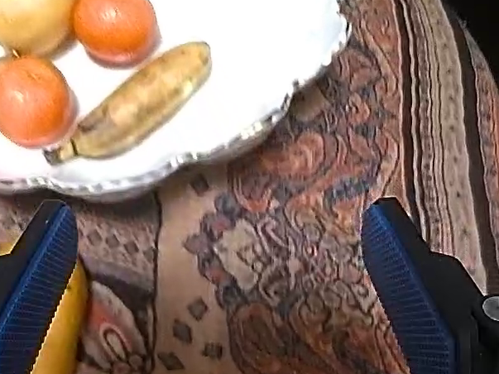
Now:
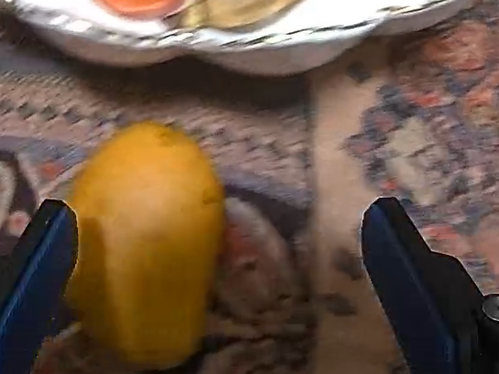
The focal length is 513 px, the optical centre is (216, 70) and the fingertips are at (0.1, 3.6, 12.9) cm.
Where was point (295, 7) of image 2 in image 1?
[148, 137]
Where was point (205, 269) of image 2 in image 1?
[75, 333]
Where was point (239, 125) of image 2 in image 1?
[105, 228]
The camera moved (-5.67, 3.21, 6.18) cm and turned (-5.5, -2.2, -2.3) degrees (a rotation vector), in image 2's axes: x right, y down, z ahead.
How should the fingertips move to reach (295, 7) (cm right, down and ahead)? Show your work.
Match in image 1: (148, 137)
Lens distortion: small
Corrected for the turn = (148, 137) rotated by (5.5, 2.2, 2.3) degrees = (167, 85)
Parallax in x = 167 - 295 = -128 px
Pixels from centre = 167 - 216 = -49 px
Depth = (focal length * move right - pixels from centre * move ahead) / parallax = (513 * (-5.67) - (-49) * 6.18) / (-128) = (-2908.71 - (-302.82)) / (-128) = -2605.89 / (-128) = 20.4 cm
Right of the camera = (x - centre x) * depth / focal length = (295 - 216) * 20.4 / 513 = 3.1 cm
Down from the camera = (y - centre y) * depth / focal length = (7 - 70) * 20.4 / 513 = -2.5 cm
From the fingertips = (right, down, depth) - fingertips = (3.1, -2.5, 20.4) - (0.1, 3.6, 12.9) = (3.0, -6.1, 7.5) cm
Between the fingers? no
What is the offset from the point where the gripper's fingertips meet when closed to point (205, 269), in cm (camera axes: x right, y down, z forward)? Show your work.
Match in image 1: (75, 333)
Lens distortion: too large to triangulate
Depth by eye: about 14.1 cm
Right of the camera: about -0.3 cm
Down from the camera: about 5.8 cm
From the fingertips = (right, down, depth) - fingertips = (-0.3, 5.8, 14.1) - (0.1, 3.6, 12.9) = (-0.4, 2.2, 1.2) cm
Between the fingers? no
